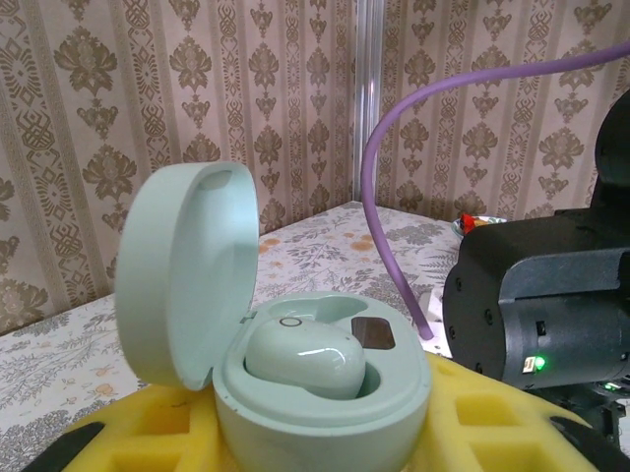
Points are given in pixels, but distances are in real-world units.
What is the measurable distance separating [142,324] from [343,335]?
3.2cm

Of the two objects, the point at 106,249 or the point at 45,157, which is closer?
the point at 45,157

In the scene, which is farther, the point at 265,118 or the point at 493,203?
the point at 493,203

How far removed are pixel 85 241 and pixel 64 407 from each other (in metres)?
0.230

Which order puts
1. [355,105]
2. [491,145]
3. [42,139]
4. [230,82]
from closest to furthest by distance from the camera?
1. [42,139]
2. [230,82]
3. [491,145]
4. [355,105]

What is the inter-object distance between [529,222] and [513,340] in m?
0.056

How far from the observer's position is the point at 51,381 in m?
0.369

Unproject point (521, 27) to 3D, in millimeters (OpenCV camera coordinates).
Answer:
(348, -360, 650)

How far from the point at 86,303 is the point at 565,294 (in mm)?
555

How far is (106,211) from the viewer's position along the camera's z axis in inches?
20.09

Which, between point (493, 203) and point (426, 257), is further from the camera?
point (493, 203)

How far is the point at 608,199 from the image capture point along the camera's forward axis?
7.40 inches

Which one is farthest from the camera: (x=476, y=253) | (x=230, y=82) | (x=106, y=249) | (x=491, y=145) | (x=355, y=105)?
(x=355, y=105)

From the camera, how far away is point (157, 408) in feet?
0.214

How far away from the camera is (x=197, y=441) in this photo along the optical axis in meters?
0.057

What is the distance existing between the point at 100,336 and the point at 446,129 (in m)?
0.705

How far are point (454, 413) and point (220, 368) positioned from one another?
40 millimetres

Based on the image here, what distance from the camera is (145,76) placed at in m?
0.508

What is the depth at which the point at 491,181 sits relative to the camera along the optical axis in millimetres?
756

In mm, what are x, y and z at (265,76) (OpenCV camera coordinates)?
(-92, -277, 660)

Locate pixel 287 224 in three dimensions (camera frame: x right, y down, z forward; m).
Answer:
(-0.063, -0.025, 0.793)

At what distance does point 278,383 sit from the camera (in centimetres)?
6.1

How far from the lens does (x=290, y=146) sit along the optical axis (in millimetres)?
748
